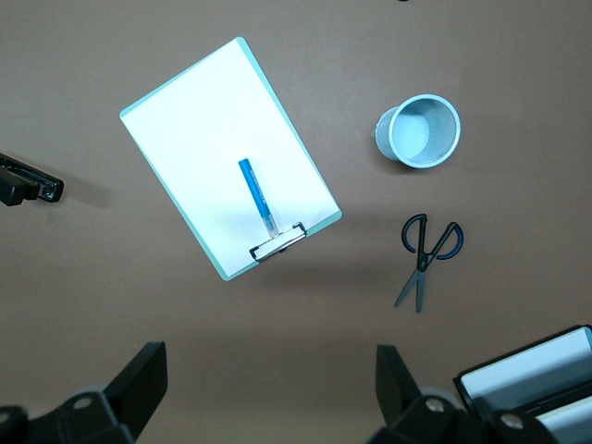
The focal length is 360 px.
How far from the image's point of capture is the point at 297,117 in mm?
538

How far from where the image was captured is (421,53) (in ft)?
1.697

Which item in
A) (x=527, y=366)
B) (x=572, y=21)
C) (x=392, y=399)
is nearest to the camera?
(x=392, y=399)

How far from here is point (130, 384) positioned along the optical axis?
0.117 meters

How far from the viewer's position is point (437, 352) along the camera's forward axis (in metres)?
0.603

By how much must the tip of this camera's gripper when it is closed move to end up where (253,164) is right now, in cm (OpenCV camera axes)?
(-5.7, -15.1, 38.6)

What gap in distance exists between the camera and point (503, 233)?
564 millimetres

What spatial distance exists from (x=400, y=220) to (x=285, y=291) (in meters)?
0.219

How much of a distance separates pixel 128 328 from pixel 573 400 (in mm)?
686

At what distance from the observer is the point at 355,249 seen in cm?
57.4

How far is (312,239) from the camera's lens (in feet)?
1.877

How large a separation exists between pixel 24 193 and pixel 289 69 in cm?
41.4

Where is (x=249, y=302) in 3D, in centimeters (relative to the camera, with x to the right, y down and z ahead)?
(-8.1, 13.1, 59.4)

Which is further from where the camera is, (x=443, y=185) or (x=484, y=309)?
(x=484, y=309)

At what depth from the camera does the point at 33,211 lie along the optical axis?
57.2 cm

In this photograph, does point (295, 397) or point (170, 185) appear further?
point (295, 397)

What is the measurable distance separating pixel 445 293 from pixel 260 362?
0.331m

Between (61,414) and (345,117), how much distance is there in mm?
504

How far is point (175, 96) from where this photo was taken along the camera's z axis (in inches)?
21.03

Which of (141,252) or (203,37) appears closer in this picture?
(203,37)

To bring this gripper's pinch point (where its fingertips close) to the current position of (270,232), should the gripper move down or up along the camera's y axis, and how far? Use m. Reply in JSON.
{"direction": "up", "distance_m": 0.046}

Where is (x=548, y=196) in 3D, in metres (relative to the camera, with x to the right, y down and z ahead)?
(0.390, -0.042, 0.551)

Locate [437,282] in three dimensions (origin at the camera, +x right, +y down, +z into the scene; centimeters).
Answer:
(22.6, 9.6, 58.1)

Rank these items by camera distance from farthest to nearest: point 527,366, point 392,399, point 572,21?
1. point 527,366
2. point 572,21
3. point 392,399

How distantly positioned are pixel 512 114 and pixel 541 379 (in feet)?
1.420

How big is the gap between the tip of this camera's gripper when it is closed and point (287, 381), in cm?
50.3

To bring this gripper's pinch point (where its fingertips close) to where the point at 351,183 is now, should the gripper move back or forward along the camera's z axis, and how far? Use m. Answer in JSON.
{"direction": "forward", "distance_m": 0.391}
